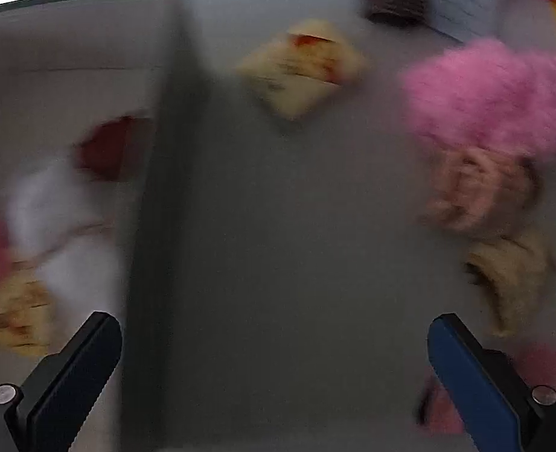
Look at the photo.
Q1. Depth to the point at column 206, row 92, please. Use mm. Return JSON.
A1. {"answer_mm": 241}

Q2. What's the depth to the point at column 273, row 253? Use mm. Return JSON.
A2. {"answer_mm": 233}

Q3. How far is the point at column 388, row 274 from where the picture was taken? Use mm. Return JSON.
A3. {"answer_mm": 233}

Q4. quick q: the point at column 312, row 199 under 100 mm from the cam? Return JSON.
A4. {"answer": false}

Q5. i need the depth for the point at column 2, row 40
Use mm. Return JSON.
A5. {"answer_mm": 195}

